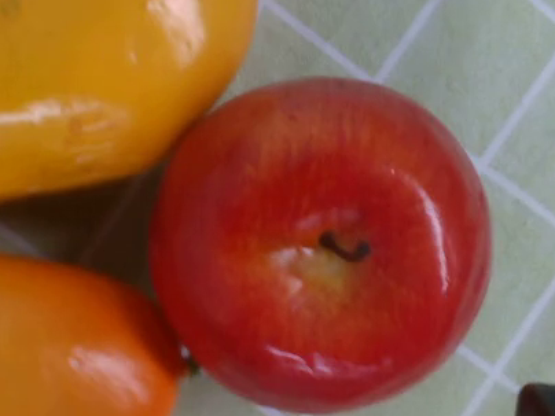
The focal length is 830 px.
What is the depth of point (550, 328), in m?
0.248
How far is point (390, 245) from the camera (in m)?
0.175
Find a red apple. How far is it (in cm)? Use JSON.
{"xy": [322, 231], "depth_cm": 17.4}
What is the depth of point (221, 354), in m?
0.184
